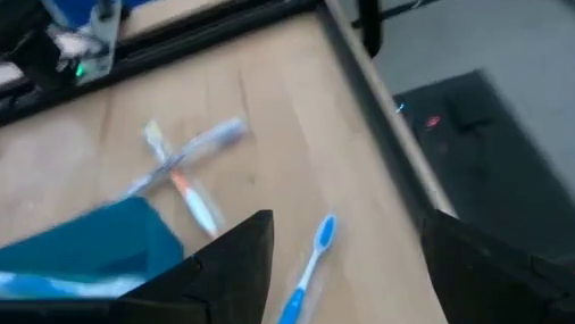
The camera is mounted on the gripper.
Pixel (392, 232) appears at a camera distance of 29.1 cm.
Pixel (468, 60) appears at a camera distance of 144.7 cm.
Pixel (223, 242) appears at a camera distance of 8.4 cm.
